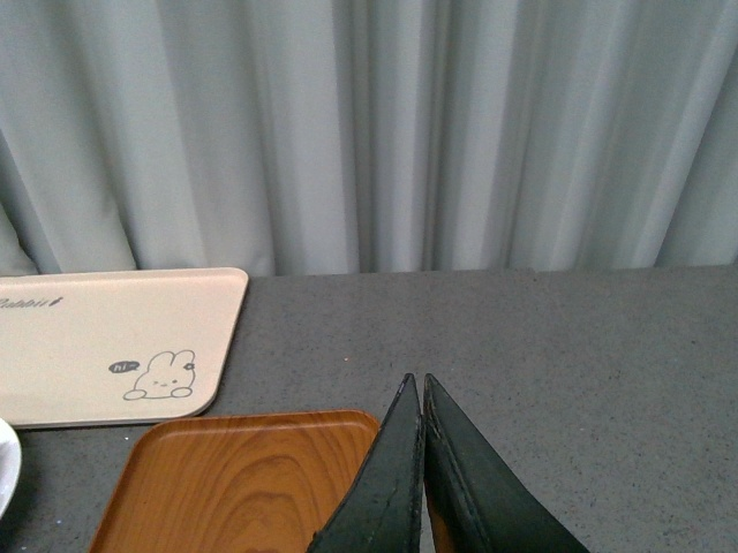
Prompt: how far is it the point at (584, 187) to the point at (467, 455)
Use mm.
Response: 626 mm

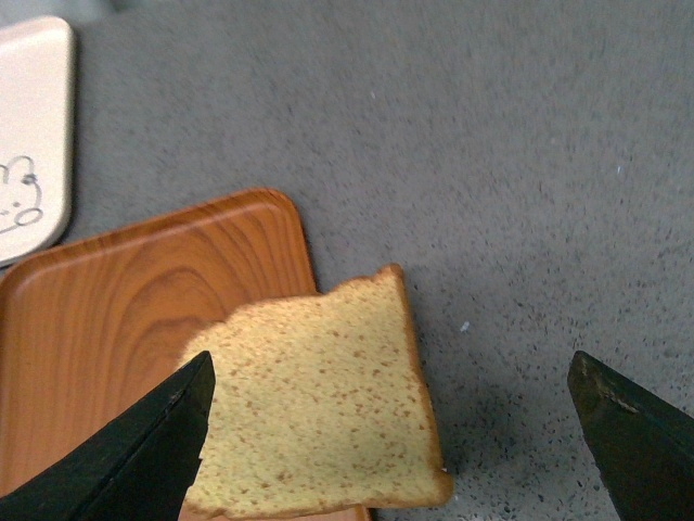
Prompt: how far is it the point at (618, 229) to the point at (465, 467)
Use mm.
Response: 168 mm

